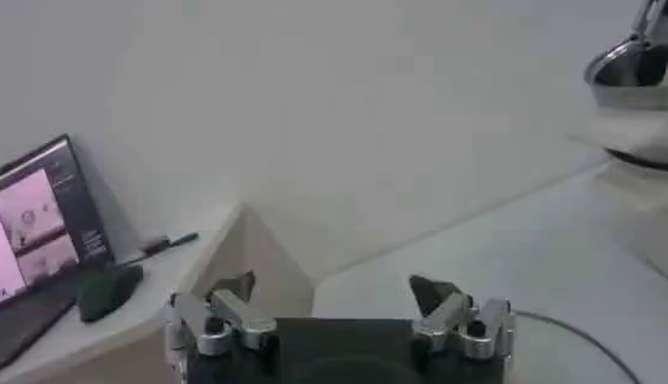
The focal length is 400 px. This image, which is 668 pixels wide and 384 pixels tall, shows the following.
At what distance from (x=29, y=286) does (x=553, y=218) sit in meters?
0.887

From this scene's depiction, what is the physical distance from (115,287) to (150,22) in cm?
41.7

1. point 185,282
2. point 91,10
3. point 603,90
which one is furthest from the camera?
point 91,10

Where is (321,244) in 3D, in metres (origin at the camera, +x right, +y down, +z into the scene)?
(-0.024, 0.096, 0.746)

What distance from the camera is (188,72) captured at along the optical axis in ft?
2.117

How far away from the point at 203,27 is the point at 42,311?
49.7 centimetres

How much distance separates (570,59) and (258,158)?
52.6cm

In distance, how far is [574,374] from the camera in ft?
1.244

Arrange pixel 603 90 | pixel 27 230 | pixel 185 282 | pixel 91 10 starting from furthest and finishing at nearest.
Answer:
pixel 27 230
pixel 91 10
pixel 185 282
pixel 603 90

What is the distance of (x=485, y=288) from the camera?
1.773 ft

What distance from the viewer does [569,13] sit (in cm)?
61.0

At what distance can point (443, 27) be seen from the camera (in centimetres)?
61.9

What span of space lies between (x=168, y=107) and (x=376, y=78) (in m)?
0.354

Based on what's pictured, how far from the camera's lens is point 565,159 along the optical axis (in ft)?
2.246

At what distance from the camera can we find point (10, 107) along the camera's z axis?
26.19 inches

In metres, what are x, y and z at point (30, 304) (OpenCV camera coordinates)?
(-0.504, 0.187, 0.639)

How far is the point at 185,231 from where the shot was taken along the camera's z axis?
673 millimetres

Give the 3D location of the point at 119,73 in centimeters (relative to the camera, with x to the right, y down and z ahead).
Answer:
(-36.1, -19.9, 64.6)

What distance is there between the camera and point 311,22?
0.618m

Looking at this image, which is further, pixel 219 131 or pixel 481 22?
pixel 219 131

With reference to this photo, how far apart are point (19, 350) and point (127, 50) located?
0.460 meters

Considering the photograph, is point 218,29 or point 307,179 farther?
point 307,179
